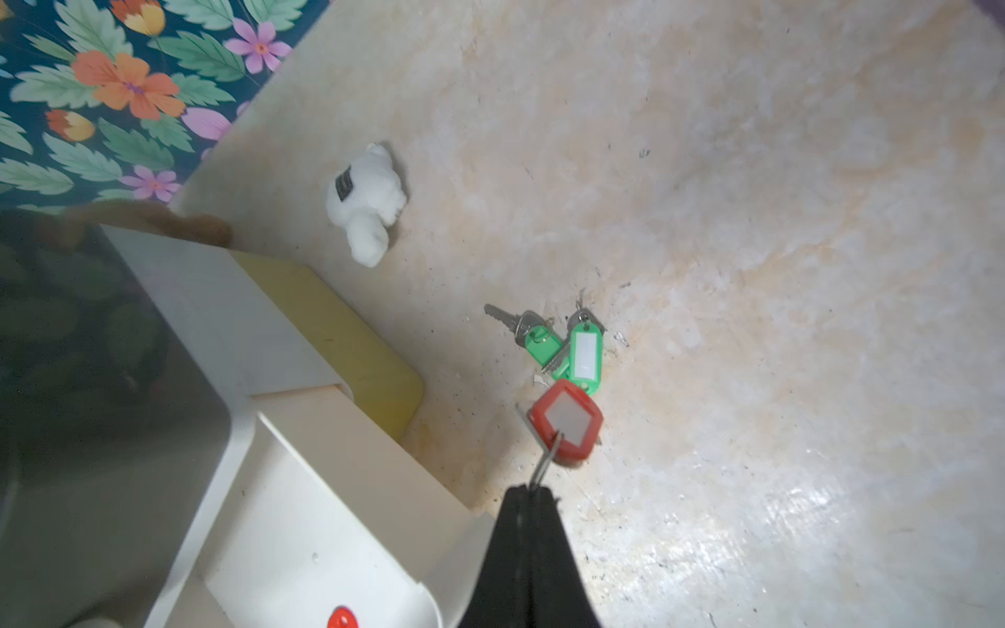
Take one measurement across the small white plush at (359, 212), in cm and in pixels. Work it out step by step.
True size ~ 6.4 cm
Edges: (336, 226), (402, 187)
Size in pixels = sqrt((402 - 336)**2 + (226 - 187)**2) = 77 px
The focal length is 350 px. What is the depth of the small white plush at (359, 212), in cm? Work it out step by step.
Distance = focal length * true size / size in pixels = 350 * 6.4 / 77 = 29.1 cm
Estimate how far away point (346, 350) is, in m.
0.27
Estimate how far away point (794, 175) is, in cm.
21.2
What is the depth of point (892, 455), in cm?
18.7
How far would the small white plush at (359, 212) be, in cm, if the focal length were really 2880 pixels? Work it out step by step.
Distance = focal length * true size / size in pixels = 2880 * 6.4 / 77 = 239.4 cm
